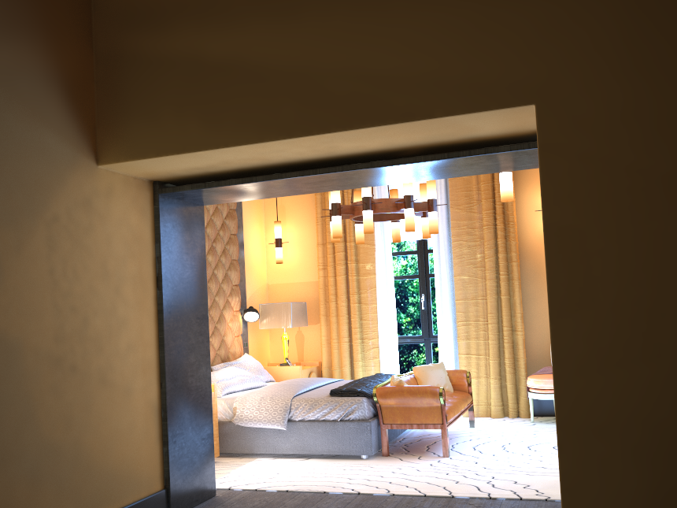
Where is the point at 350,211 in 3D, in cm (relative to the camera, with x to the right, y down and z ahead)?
(11, -39, 641)

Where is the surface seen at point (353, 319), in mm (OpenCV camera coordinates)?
(184, 785, 8352)

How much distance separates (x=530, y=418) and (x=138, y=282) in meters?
4.89

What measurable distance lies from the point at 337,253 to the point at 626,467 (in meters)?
5.63

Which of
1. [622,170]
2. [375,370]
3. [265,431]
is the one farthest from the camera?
[375,370]

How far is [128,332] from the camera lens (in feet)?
14.0

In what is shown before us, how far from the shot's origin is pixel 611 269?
315 cm

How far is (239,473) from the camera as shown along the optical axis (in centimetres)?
562

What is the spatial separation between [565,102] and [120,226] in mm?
2649

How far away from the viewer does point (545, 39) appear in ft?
10.9

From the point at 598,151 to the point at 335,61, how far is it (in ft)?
4.59

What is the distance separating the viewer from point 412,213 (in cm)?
610

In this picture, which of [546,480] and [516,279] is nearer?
[546,480]

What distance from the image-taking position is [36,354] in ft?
11.6

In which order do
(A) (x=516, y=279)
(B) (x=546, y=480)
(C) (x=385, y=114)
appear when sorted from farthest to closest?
(A) (x=516, y=279) > (B) (x=546, y=480) > (C) (x=385, y=114)

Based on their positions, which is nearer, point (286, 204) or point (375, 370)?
point (375, 370)

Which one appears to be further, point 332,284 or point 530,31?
point 332,284

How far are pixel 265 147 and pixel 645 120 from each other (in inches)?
76.1

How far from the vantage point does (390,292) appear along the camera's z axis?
8.35 m

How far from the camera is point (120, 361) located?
416 cm

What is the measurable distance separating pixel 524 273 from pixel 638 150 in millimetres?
4895

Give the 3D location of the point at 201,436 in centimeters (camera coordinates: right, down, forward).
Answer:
(-96, 128, 488)

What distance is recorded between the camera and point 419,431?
711cm
